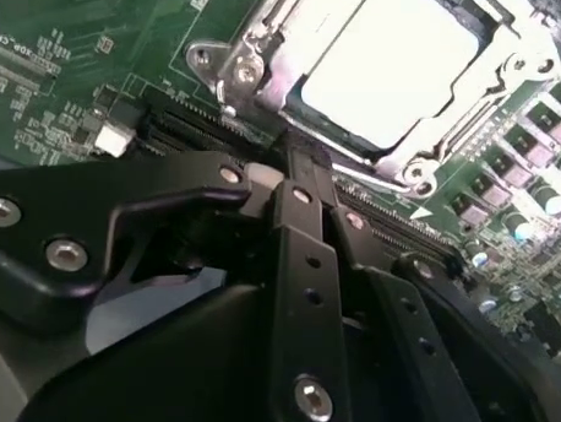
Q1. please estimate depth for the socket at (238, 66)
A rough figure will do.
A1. 14 cm

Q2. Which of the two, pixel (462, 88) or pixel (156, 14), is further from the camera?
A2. pixel (462, 88)

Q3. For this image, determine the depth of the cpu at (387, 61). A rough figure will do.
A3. 14 cm

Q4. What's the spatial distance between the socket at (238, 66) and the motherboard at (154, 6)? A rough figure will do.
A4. 3 cm

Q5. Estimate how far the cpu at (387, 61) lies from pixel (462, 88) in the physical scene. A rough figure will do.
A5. 3 cm

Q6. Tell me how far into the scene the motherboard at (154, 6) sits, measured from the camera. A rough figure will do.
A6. 13 cm

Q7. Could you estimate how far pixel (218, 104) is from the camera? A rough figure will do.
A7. 15 cm

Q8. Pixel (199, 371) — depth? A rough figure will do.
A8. 7 cm

